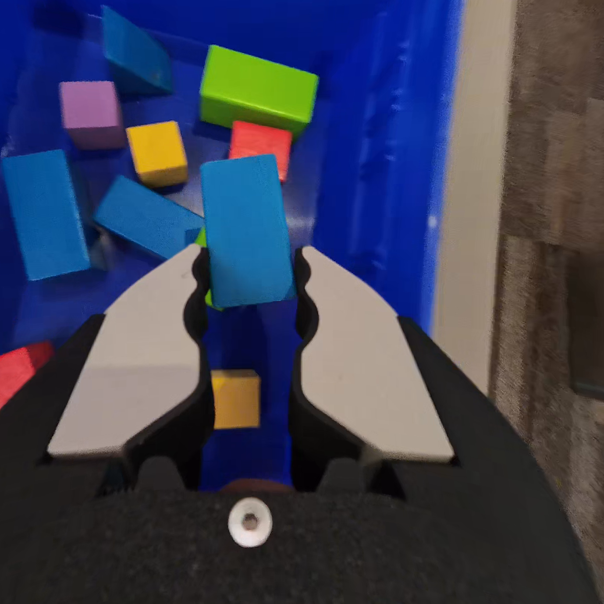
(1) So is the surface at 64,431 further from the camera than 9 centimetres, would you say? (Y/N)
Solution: N.
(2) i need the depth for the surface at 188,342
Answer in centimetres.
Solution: Depth: 8.1 centimetres.
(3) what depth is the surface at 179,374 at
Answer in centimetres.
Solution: Somewhere near 7.4 centimetres.
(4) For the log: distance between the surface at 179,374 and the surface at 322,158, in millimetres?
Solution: It comes to 188 millimetres.
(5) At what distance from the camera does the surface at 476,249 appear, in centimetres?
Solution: Somewhere near 25.7 centimetres.
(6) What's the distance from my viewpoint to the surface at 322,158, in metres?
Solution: 0.223 metres.
